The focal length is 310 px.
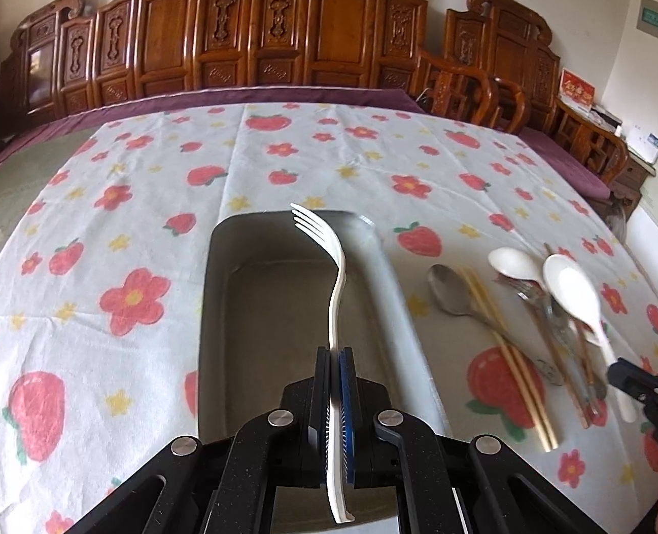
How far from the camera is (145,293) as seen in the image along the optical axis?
233 mm

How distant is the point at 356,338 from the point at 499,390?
0.123 m

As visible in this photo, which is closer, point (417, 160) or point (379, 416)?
point (379, 416)

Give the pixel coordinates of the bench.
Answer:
[56, 127]

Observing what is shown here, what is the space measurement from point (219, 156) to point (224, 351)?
11.68 inches

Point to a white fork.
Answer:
(338, 290)

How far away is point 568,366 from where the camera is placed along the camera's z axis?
221 millimetres

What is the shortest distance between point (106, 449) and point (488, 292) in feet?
1.138

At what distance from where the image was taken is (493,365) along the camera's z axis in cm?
22.0

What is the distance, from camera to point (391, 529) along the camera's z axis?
134 millimetres

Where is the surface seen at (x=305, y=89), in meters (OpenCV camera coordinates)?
(-0.088, -0.658, 1.019)

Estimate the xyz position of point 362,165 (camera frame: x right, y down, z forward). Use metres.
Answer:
(0.045, -0.138, 0.410)

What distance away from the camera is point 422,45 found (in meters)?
1.022

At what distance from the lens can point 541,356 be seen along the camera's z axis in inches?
8.93

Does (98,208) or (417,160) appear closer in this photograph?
(98,208)

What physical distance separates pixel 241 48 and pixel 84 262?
1.104 m

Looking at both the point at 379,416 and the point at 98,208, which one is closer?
the point at 379,416

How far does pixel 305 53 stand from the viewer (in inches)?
39.75

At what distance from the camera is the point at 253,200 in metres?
0.332

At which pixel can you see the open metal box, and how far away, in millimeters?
(386,290), 212 millimeters

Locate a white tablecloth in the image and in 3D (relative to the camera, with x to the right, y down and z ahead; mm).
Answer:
(107, 239), at (-236, -32, 272)
